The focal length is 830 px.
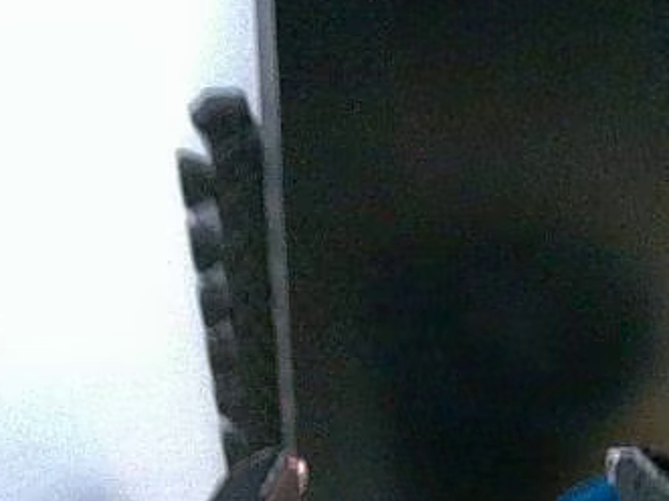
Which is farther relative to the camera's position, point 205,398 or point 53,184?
point 205,398

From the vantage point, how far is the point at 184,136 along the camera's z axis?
488mm

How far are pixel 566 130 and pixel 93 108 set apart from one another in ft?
0.814

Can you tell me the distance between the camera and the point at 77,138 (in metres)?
0.470

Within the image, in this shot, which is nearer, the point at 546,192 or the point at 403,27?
the point at 403,27

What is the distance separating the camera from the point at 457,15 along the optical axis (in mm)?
332

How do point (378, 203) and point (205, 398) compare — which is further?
point (205, 398)

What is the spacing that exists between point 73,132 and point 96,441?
287 millimetres

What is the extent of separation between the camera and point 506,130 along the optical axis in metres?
0.382

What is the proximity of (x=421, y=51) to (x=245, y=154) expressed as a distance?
17.0 centimetres

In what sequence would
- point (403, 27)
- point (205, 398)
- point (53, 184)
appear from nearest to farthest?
point (403, 27), point (53, 184), point (205, 398)

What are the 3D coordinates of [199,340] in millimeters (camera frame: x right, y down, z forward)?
(-97, 66, 607)

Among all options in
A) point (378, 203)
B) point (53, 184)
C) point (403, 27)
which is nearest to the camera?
point (403, 27)

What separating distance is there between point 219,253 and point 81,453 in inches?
9.35

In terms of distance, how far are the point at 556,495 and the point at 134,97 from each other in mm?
480

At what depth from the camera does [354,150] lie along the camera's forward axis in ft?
1.201

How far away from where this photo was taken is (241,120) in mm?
476

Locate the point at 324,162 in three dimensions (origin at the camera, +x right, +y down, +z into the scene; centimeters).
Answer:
(-0.3, -3.8, 36.7)

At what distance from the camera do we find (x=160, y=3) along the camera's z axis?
43.3cm

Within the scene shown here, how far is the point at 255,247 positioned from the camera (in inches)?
20.67

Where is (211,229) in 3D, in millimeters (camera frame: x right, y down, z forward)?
(-76, -12, 527)

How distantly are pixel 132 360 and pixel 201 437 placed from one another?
0.403ft

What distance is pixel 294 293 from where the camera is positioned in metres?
0.420
